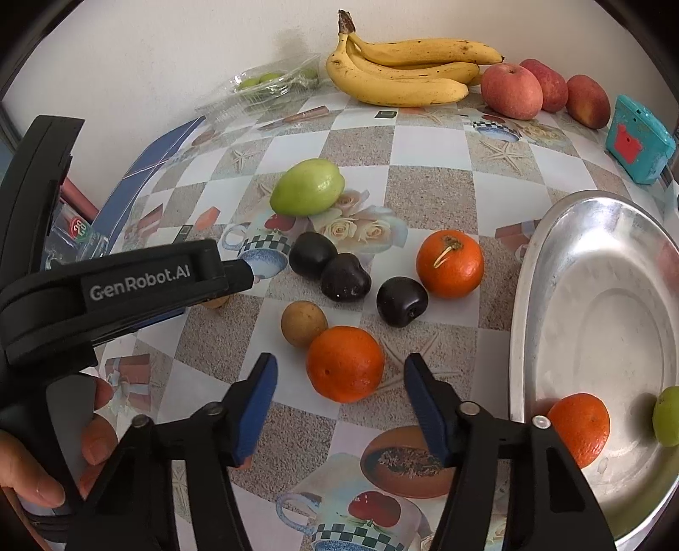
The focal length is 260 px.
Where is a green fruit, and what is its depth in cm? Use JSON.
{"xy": [310, 188], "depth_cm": 16.2}
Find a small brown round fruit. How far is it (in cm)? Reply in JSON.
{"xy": [302, 320], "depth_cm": 13.0}
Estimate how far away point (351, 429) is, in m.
0.122
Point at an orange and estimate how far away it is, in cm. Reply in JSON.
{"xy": [345, 360], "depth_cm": 10.9}
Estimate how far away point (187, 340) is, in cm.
17.2
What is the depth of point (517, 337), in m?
0.090
